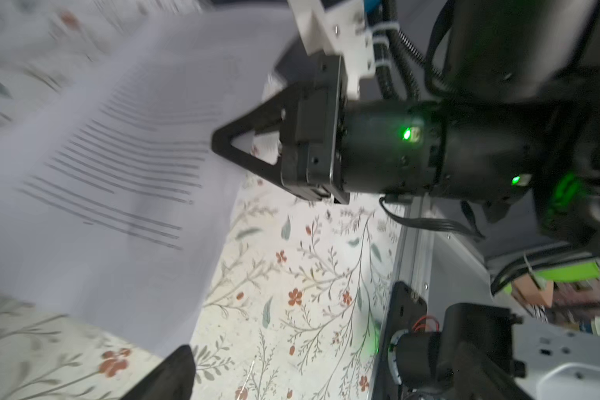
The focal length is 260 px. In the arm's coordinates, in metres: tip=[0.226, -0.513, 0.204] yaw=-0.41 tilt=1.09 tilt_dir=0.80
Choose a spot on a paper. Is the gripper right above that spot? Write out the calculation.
Paper: pixel (90, 207)
Spot straight below the gripper: (199, 365)
Gap right in the picture ≈ -0.112 m
Gap up in the picture ≈ 0.109 m
Picture right, in the arm's axes = (cos(yaw), sin(yaw)) = (cos(-0.41), sin(-0.41)) = (0.917, -0.399)
Picture up, in the arm's axes = (-sin(yaw), cos(yaw)) = (0.399, 0.917)
Move = gap right × picture right + gap up × picture up = -0.112 × (0.917, -0.399) + 0.109 × (0.399, 0.917) = (-0.059, 0.145) m
Target = tip + move = (0.226, -0.513) + (-0.059, 0.145) = (0.167, -0.368) m
Length of the move = √((-0.059)² + 0.145²) = 0.157 m
Lined up (within 0.02 m)? 0.157 ≥ 0.02, so no
